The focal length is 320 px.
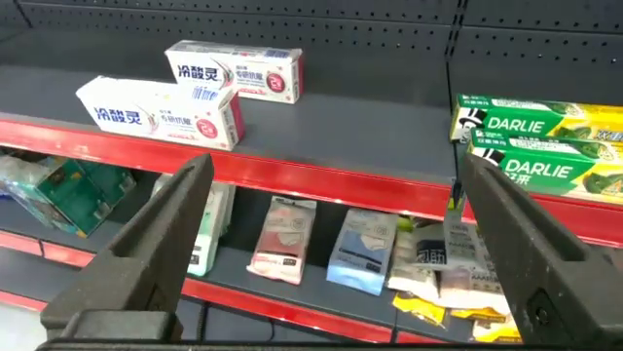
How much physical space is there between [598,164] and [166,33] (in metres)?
0.727

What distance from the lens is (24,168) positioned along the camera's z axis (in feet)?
2.411

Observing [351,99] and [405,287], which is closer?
[351,99]

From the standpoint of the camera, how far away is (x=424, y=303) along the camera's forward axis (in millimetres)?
653

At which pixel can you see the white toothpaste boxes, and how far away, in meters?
(161, 110), 0.375 meters

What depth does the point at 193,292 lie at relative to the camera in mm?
737

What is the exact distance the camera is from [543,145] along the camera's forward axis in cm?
29.8

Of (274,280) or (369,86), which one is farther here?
(274,280)

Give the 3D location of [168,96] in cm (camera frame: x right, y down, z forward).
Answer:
(-15.7, -9.2, 36.4)

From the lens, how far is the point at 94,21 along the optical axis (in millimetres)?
702

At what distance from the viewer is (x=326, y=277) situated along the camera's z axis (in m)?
0.712

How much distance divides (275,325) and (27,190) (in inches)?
29.04

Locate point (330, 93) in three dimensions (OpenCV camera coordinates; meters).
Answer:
(0.032, -0.125, 0.476)

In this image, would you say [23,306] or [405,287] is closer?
[405,287]

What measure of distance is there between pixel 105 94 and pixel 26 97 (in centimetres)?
28.0

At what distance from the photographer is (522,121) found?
1.127 ft

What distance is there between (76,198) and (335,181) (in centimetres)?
71.5

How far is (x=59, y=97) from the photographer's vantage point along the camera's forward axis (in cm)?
53.6
